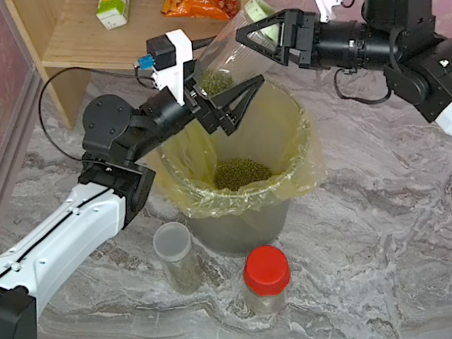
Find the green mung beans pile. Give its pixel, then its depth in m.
(230, 174), 0.972 m
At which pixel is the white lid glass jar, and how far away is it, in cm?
(172, 241), 74.2 cm
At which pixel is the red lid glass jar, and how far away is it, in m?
(267, 270), 0.761 m
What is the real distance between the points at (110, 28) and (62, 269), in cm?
55.7
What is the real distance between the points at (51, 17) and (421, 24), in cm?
70.8
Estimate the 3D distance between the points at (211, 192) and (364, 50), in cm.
27.9
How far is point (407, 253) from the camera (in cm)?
91.1
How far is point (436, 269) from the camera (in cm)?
89.0
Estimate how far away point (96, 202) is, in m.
0.580
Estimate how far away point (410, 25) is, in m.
0.528
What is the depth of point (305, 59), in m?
0.583
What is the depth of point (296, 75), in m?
1.180
